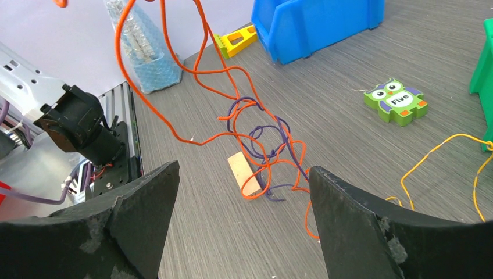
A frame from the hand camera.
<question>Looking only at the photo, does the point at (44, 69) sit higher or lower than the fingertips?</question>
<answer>The point at (44, 69) is higher in the photo.</answer>
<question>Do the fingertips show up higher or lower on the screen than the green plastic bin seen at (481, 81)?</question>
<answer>The fingertips are lower in the 2D image.</answer>
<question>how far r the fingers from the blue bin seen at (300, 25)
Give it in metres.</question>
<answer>The fingertips are 0.379 m from the blue bin seen at (300, 25).</answer>
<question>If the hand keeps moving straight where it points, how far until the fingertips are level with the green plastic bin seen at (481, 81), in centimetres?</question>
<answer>15.9 cm more.</answer>
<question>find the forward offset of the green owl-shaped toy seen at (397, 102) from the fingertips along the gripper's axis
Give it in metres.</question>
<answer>The green owl-shaped toy seen at (397, 102): 0.164 m.</answer>
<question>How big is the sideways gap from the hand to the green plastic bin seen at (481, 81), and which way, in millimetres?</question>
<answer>About 277 mm to the right, I think.</answer>
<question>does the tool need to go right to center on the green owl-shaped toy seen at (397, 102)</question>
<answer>Yep.</answer>
